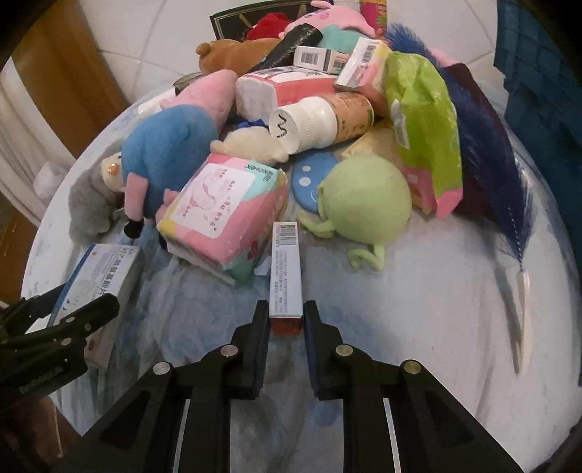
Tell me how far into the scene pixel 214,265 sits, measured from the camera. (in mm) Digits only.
141
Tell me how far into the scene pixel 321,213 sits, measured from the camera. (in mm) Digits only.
161
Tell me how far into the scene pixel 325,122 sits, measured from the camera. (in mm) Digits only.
161
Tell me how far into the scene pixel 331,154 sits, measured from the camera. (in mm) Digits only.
200
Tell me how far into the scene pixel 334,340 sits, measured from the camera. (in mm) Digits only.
87
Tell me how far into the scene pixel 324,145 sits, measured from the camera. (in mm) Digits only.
183
